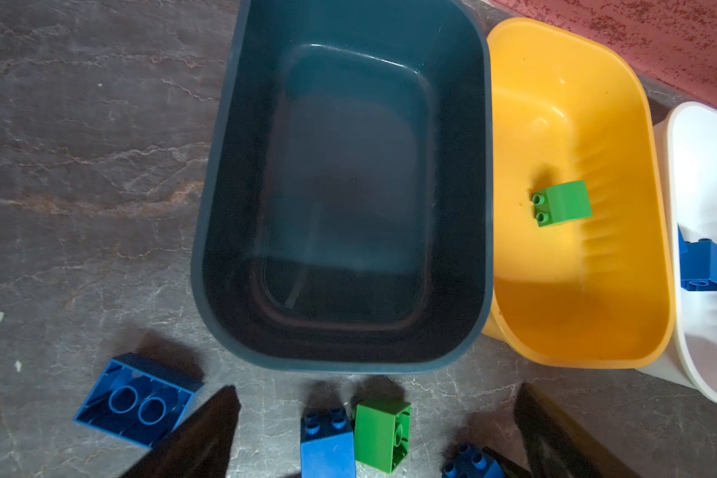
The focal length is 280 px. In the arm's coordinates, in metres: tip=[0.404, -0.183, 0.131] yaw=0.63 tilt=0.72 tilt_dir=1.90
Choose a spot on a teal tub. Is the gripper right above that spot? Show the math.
Teal tub: at (234, 208)
Where the gripper would land: (348, 369)
Error right in the picture ≈ -0.067 m
Error up in the picture ≈ 0.085 m
Picture right, in the arm's axes = (cos(yaw), sin(yaw)) = (cos(0.63), sin(0.63)) = (0.808, 0.589)
Picture up, in the arm's axes = (-sin(yaw), cos(yaw)) = (-0.589, 0.808)
Move = error right × picture right + error up × picture up = -0.067 × (0.808, 0.589) + 0.085 × (-0.589, 0.808) = (-0.104, 0.029) m
Target = tip + move = (0.404, -0.183) + (-0.104, 0.029) = (0.300, -0.154) m
Length of the move = √((-0.104)² + 0.029²) = 0.108 m
Lined up (within 0.02 m)? 0.108 ≥ 0.02, so no
